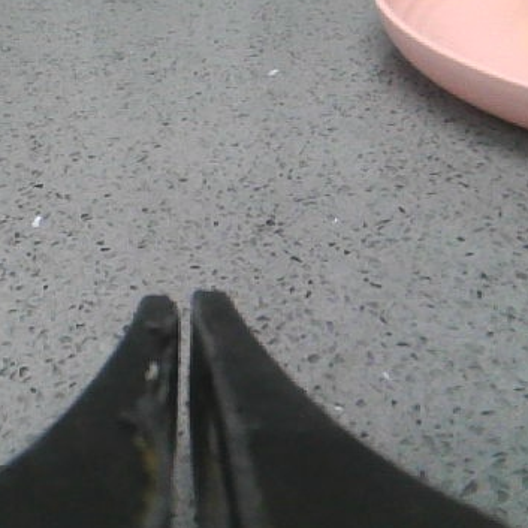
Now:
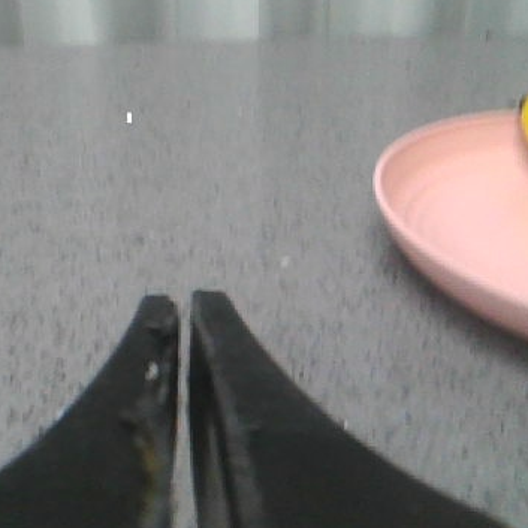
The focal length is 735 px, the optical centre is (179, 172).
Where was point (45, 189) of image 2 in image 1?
[17, 11]
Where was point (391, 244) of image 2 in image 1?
[389, 45]
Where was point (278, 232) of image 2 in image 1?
[267, 44]
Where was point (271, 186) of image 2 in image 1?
[260, 0]
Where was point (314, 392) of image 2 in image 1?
[304, 193]
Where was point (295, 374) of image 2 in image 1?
[284, 177]
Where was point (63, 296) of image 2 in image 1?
[39, 114]
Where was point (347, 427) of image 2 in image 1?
[338, 222]
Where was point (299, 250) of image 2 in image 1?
[290, 60]
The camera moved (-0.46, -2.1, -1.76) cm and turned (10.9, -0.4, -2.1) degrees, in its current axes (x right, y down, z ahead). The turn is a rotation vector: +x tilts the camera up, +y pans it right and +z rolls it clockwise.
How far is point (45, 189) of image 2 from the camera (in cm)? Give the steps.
Match in image 1: (17, 11)
Lens distortion: small
Without the rotation = (17, 11) rotated by (-10.9, 0.4, 2.1) degrees = (29, 148)
Parallax in y = 148 - 189 = -41 px
Pixels from centre = 148 - 172 = -24 px
Depth = (focal length × move down - pixels from centre × move ahead) / parallax = (735 × (-2.1) - (-24) × (-1.76)) / (-41) = (-1543.5 - 42.24) / (-41) = -1585.74 / (-41) = 38.7 cm
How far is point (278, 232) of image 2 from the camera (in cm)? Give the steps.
Match in image 1: (267, 44)
Lens distortion: small
Without the rotation = (267, 44) rotated by (-10.9, 0.4, 2.1) degrees = (273, 188)
Parallax in y = 188 - 232 = -44 px
Pixels from centre = 188 - 172 = 16 px
Depth = (focal length × move down - pixels from centre × move ahead) / parallax = (735 × (-2.1) - 16 × (-1.76)) / (-44) = (-1543.5 - (-28.16)) / (-44) = -1515.34 / (-44) = 34.4 cm
